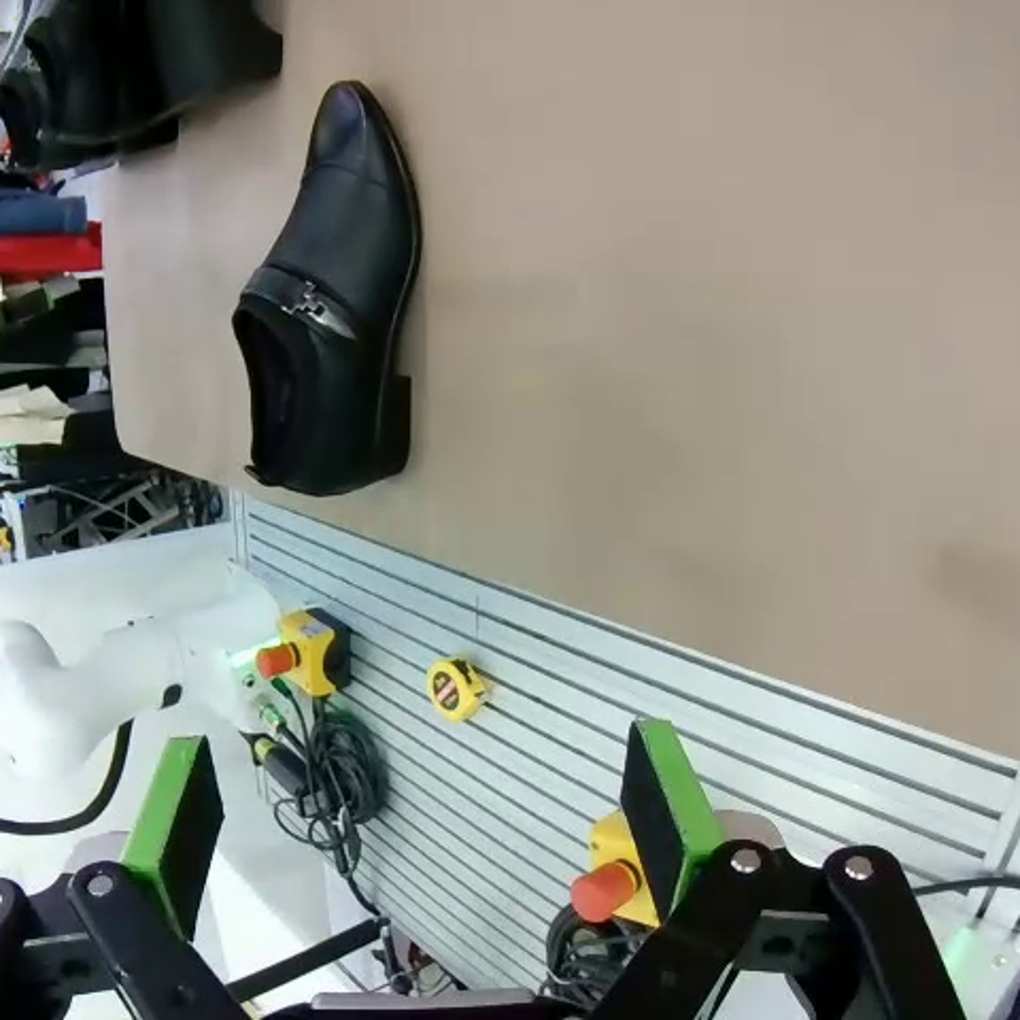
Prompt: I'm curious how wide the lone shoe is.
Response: Measured across, the lone shoe comes to 0.103m.

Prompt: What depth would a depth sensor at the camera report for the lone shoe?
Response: From where the picture was taken, the lone shoe is about 0.448m away.

